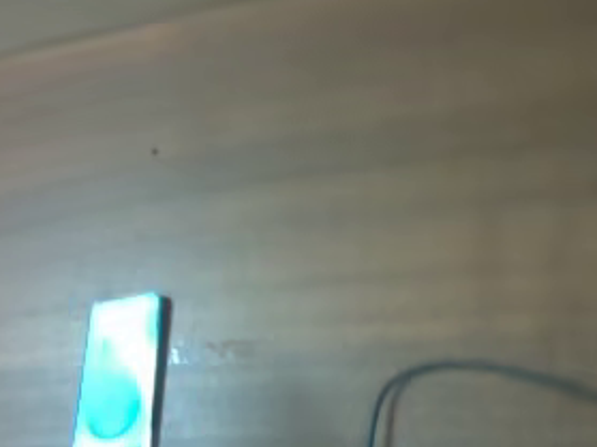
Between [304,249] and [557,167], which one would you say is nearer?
[557,167]

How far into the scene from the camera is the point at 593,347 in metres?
0.438

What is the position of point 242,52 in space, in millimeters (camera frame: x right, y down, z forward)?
(-51, -167, 711)

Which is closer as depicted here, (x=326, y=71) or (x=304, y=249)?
(x=304, y=249)

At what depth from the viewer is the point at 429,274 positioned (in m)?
0.513

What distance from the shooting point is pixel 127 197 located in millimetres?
680

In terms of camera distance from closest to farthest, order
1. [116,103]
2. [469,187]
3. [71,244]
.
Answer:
[469,187]
[71,244]
[116,103]

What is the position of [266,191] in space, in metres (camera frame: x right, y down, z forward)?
(-0.025, -0.027, 0.616)

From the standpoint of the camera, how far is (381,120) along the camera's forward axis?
0.601 metres

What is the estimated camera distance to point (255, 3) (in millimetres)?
739

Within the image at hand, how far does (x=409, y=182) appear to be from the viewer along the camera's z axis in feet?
1.835

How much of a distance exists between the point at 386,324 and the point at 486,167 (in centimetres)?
14.8

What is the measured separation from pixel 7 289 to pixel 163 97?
0.769ft

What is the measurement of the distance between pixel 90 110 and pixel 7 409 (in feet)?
1.019

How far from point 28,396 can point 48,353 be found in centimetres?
3.8

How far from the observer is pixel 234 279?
586mm

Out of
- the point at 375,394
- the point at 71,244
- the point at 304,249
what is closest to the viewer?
the point at 375,394

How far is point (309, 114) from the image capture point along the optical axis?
639 millimetres

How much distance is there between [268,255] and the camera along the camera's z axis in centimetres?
58.2

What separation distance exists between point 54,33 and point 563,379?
2.177 feet

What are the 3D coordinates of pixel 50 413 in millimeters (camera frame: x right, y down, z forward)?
(-201, 158, 596)

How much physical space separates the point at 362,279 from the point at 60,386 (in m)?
0.272

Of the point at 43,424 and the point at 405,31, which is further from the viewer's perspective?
the point at 405,31
